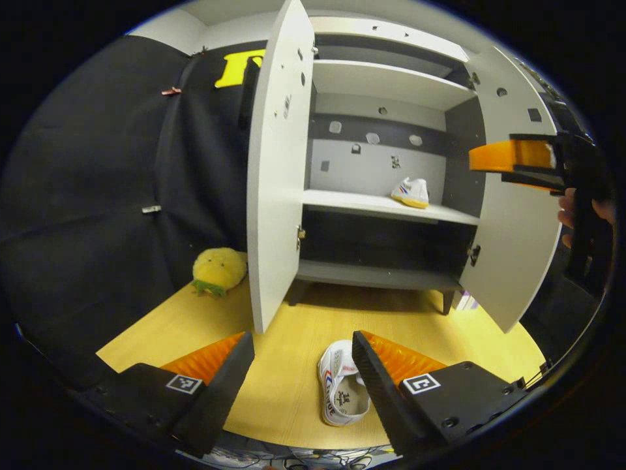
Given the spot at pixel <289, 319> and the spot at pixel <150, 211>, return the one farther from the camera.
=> The spot at pixel <150, 211>
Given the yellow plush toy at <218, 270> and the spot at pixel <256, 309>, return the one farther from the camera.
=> The yellow plush toy at <218, 270>
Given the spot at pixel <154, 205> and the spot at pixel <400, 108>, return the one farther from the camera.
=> The spot at pixel <154, 205>
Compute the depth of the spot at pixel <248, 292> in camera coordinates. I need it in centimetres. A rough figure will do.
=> 59cm
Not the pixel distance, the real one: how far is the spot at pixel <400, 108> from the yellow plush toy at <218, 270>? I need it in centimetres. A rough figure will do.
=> 89cm
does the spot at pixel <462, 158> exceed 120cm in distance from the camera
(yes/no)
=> No
